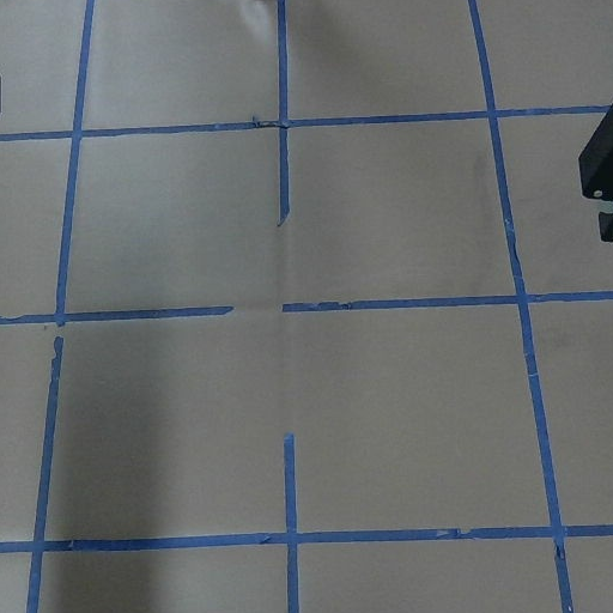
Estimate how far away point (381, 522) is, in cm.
78.7
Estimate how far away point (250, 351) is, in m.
0.86
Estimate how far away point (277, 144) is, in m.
0.97
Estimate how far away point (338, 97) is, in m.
0.99
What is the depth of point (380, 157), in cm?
95.2
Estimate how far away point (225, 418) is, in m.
0.84
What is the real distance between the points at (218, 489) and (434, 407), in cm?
22.7
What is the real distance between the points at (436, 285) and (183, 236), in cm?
28.1
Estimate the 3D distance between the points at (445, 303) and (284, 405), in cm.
20.1
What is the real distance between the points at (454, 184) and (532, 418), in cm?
27.9
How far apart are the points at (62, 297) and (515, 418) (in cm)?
48.7
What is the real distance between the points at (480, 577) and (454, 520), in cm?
5.6
